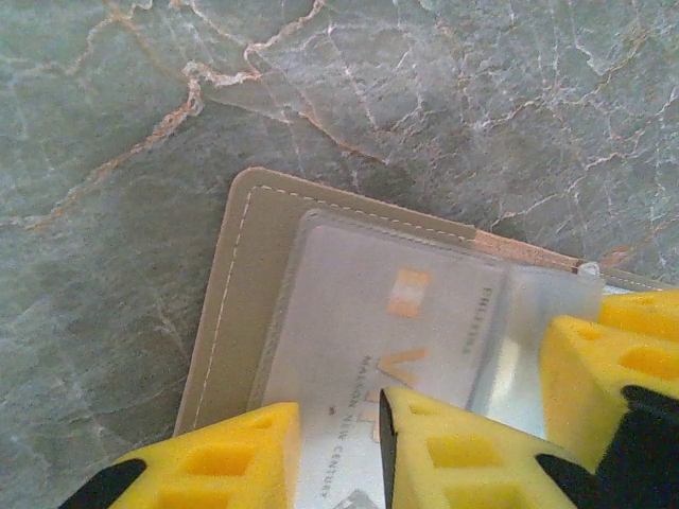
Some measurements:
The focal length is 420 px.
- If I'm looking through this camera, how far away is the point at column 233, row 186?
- 0.086 m.
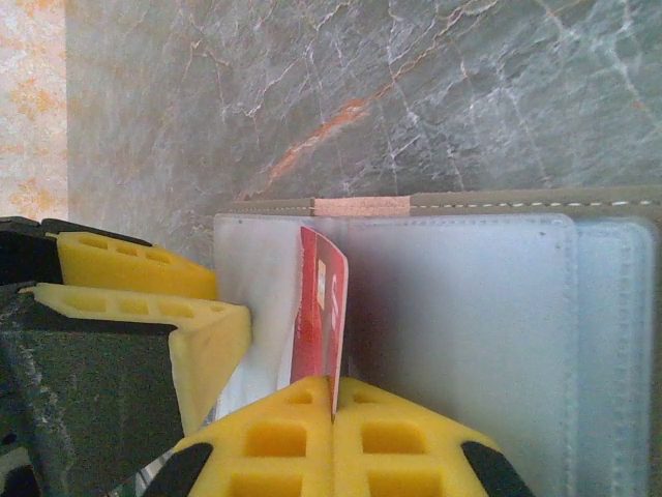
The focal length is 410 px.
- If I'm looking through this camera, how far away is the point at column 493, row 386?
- 0.075 m.
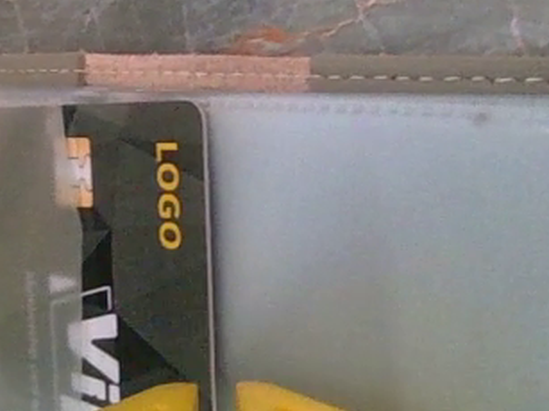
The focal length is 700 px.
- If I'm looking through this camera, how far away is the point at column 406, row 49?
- 0.092 m.
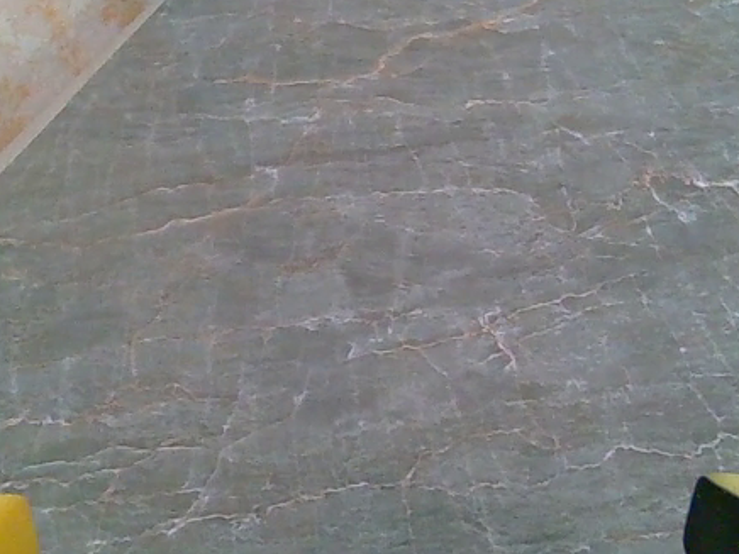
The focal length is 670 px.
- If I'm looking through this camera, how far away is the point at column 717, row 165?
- 0.249 m.
